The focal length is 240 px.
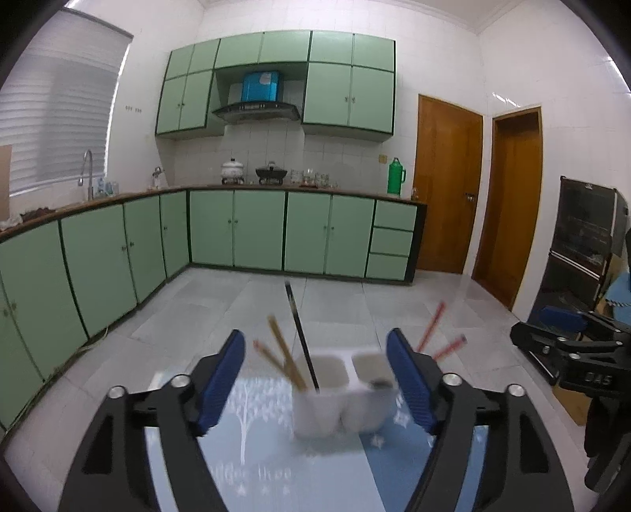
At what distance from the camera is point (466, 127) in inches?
80.59

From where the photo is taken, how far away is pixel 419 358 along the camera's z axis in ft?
0.306

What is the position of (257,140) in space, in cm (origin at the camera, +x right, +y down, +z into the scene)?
(-61.4, -134.4, 224.7)

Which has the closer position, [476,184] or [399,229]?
[399,229]

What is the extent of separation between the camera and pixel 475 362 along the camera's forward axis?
1.155 m

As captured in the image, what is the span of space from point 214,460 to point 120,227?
1.475 m

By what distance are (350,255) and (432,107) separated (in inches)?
76.46

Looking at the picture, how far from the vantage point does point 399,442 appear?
0.287 m

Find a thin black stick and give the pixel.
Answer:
(302, 339)

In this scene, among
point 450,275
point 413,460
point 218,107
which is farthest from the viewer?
point 450,275

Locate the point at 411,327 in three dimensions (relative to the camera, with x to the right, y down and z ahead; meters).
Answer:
(0.651, 0.406, 1.519)

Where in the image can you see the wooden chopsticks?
(284,355)

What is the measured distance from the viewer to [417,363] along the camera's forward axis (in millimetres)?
90

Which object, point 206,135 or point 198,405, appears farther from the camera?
point 206,135

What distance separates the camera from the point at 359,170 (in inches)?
91.73

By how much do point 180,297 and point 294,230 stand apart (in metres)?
1.082

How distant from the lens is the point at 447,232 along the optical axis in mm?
2514

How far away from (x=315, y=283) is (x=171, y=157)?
2179 millimetres

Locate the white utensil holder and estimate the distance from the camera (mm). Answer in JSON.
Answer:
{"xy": [339, 410], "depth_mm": 278}

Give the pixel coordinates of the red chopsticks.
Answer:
(430, 329)

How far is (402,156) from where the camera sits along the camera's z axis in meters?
2.249
